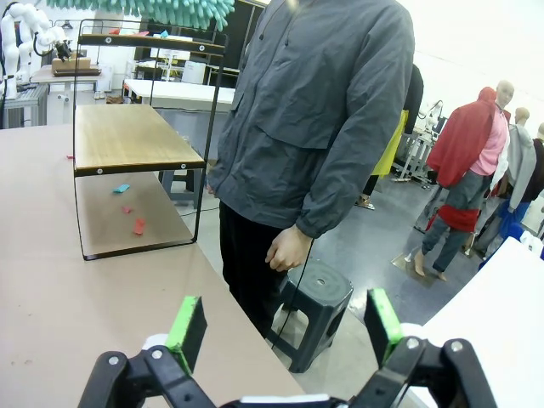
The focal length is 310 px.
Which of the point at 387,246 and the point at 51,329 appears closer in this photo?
the point at 51,329

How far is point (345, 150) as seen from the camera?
1.784ft

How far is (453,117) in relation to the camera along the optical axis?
1.891 m

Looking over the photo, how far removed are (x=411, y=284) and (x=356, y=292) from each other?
1.809 ft

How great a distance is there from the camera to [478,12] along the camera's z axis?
364.8 cm

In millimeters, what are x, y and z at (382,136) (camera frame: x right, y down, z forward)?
(206, -142, 533)

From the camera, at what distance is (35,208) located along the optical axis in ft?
1.625

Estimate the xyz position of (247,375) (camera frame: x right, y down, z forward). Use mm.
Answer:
(-31, 204, 347)

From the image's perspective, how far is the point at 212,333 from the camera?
15.38 inches

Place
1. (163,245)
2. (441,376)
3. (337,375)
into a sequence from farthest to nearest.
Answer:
(337,375)
(163,245)
(441,376)

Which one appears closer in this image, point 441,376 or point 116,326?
point 441,376

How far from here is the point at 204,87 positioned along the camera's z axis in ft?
7.433

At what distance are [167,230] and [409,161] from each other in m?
4.846

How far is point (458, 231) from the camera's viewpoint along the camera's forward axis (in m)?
2.052

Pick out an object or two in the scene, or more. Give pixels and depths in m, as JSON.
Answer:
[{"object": "dark stool", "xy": [314, 293], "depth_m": 1.188}, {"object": "grey jacket", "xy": [314, 111], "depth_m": 0.583}]

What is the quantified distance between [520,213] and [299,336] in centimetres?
280.2

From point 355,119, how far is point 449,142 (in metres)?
1.818

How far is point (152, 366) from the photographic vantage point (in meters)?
0.086
